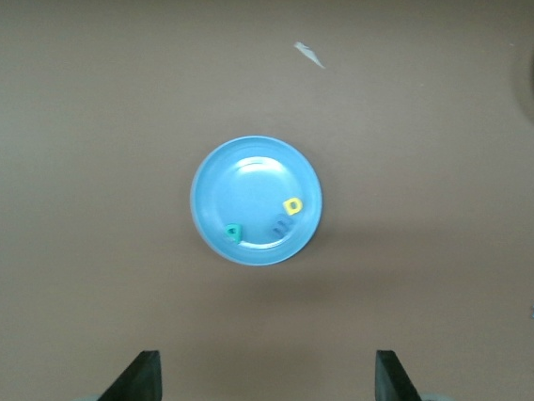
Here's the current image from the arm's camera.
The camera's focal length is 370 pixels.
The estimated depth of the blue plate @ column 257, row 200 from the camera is 22 inches.
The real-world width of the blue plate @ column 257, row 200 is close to 8 inches.
